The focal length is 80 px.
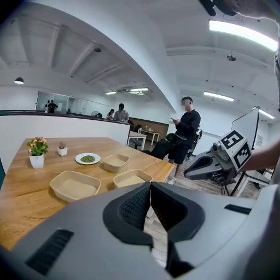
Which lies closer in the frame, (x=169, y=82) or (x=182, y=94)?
(x=169, y=82)

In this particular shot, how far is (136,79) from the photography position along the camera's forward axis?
393.2 centimetres

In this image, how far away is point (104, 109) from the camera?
20.723 ft

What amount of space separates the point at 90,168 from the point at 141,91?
4.985 m

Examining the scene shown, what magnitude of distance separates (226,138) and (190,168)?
5.54 inches

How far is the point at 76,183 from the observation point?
0.900 feet

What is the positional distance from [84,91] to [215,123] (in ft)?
27.213

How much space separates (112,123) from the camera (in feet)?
4.059

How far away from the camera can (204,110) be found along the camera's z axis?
333.9 cm

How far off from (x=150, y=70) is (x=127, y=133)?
1579 millimetres

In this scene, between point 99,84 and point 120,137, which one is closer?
point 120,137

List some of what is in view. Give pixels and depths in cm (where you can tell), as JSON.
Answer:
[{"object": "containers", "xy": [75, 185]}, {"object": "person", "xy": [185, 132], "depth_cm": 126.0}]

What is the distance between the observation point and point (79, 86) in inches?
175.61

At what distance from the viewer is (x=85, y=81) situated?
15.124 feet

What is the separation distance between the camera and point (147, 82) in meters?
1.925

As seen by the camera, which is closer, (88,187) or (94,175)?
(88,187)

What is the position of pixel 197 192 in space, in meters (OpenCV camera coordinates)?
(0.054, 0.051, 0.060)

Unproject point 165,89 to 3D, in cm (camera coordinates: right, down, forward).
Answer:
(81.3, -169.3, 241.1)
